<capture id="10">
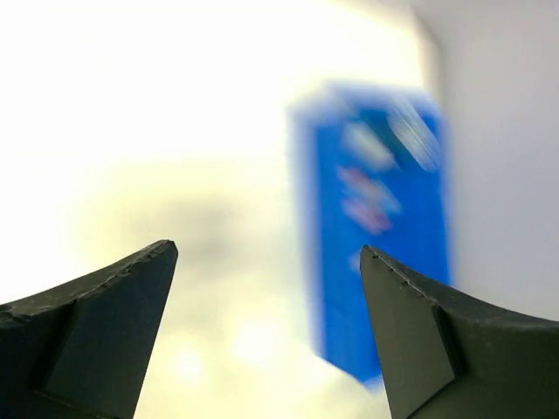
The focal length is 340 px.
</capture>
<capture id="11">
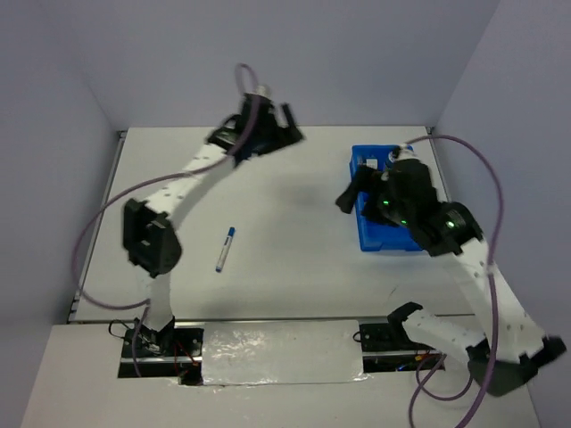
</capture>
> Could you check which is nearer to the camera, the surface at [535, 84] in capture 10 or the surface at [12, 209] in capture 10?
The closer one is the surface at [12, 209] in capture 10.
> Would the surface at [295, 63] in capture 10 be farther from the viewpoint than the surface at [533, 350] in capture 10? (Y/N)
Y
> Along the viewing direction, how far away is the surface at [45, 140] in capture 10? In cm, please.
Roughly 29.7 cm from the viewpoint.
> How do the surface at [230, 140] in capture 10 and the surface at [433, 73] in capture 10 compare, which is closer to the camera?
The surface at [230, 140] in capture 10 is closer to the camera.
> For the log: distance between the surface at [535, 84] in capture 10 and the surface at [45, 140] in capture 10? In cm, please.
The distance is about 63.9 cm.
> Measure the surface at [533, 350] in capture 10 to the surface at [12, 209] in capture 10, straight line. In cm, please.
It comes to 35.1 cm.
